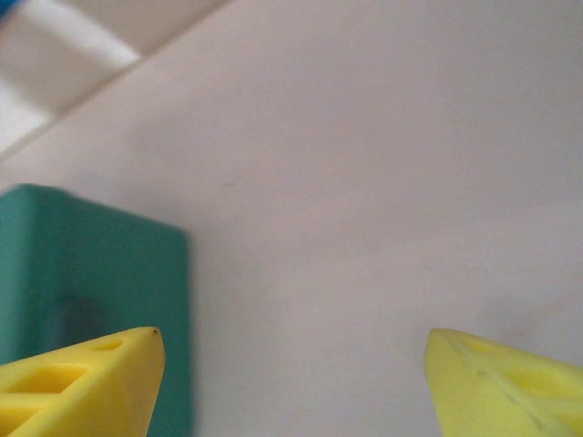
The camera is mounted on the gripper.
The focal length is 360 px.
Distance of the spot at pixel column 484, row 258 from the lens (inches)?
It's roughly 9.1 in from the lens.
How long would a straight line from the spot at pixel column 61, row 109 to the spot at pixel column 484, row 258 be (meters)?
Approximately 0.610 m.
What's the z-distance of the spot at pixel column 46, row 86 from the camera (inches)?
Close to 19.9 in.
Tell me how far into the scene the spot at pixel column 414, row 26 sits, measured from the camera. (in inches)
11.6 in.
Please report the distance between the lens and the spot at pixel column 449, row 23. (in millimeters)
Close to 280 mm.
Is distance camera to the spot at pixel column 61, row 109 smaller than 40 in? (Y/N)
Y
